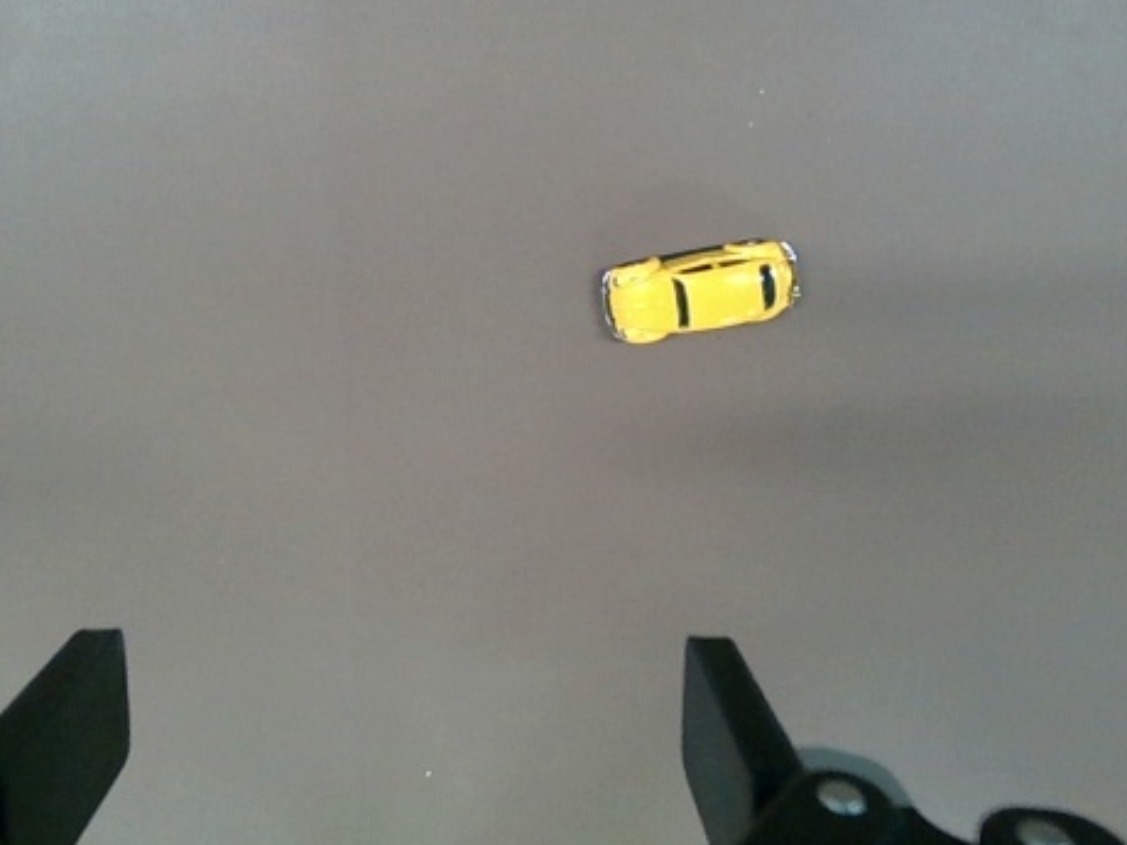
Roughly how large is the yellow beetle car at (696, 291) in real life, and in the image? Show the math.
Actual span ≈ 11.2 cm
Edge pixels: (603, 308), (796, 273)
Span in the image = √((796 − 603)² + (308 − 273)²) = 196 px
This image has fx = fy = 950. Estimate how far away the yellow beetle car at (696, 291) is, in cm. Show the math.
Depth = focal length × actual span ÷ span in the image = 950 × 11.2 ÷ 196 = 54.3 cm
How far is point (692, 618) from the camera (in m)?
0.616
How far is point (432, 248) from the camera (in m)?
0.568
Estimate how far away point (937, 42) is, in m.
0.536
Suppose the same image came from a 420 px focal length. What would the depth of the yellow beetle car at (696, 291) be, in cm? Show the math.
Depth = focal length × actual span ÷ span in the image = 420 × 11.2 ÷ 196 = 24.0 cm
